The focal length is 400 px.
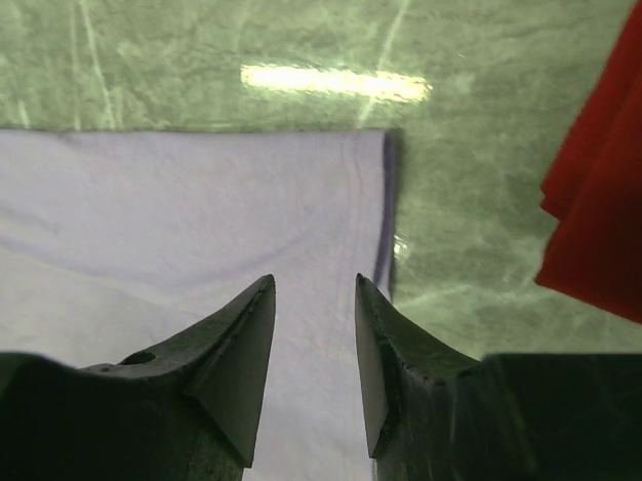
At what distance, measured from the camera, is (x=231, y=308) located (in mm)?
112

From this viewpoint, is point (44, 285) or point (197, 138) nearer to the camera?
point (197, 138)

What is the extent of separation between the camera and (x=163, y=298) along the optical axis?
0.298m

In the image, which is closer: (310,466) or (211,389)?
(211,389)

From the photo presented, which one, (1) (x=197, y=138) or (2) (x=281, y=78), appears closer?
(2) (x=281, y=78)

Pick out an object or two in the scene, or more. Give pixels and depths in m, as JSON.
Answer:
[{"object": "red t-shirt", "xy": [602, 187], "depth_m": 0.113}]

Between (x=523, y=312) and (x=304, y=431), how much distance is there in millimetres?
170

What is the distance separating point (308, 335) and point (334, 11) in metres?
0.173

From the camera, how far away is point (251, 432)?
10.9cm

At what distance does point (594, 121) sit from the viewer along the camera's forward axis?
11.7 centimetres

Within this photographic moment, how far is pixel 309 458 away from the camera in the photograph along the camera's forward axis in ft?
0.927

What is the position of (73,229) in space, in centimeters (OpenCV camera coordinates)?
(-19.7, -0.9, 32.1)

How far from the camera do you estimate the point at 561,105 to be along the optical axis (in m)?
0.148

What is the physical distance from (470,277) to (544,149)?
0.064 metres

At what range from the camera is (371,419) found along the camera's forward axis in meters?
0.095

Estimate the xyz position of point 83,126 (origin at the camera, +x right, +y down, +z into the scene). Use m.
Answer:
(-0.163, -0.078, 0.276)

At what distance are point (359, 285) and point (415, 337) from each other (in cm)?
4.9

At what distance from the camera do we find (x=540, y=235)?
0.545 ft
